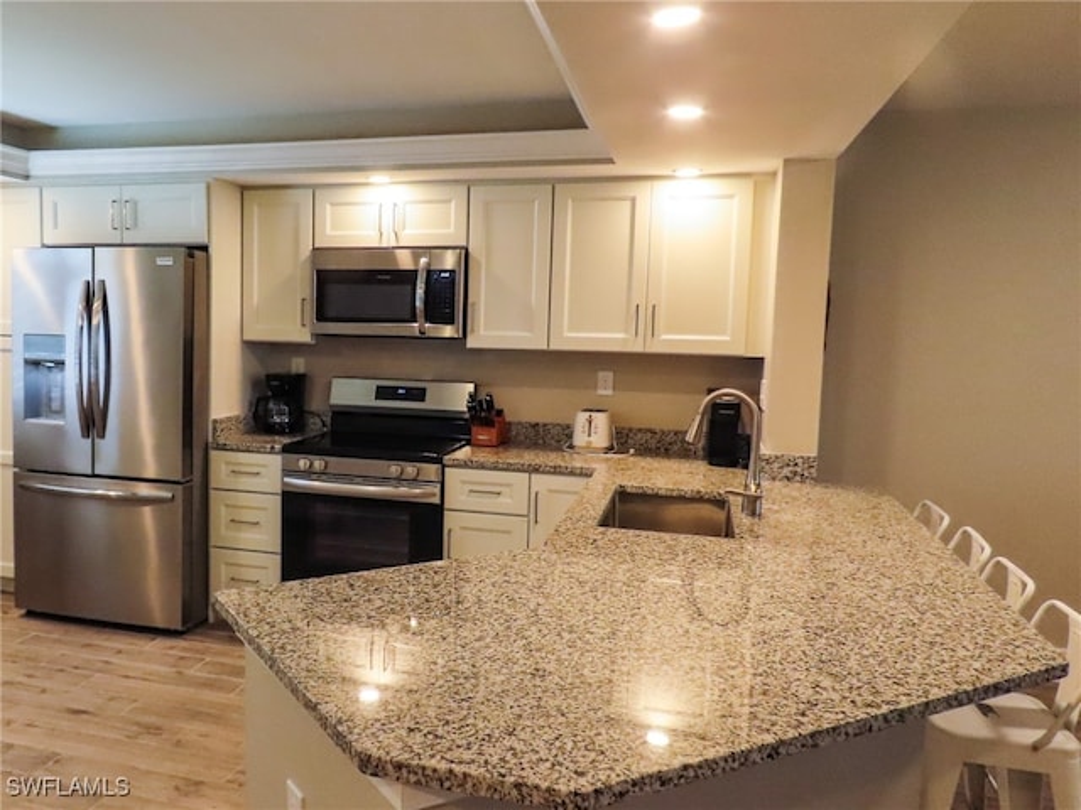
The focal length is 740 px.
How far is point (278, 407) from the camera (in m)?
3.770
